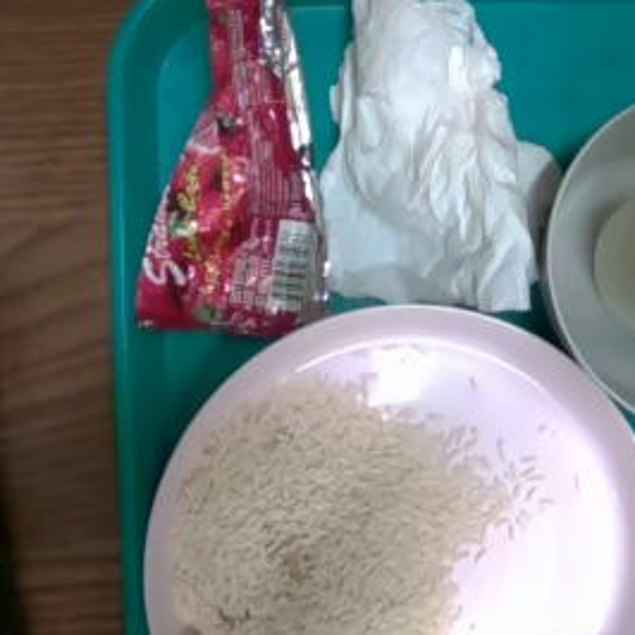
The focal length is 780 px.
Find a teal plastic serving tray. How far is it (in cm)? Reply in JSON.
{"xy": [149, 426], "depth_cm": 28.2}
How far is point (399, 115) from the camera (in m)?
0.276
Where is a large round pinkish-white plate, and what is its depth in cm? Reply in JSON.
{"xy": [574, 593], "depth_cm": 29.4}
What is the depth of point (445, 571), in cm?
29.0
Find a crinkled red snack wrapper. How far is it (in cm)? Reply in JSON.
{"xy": [227, 175], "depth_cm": 28.8}
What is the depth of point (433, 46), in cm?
27.7
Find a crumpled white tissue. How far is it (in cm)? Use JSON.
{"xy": [418, 139], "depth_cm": 27.7}
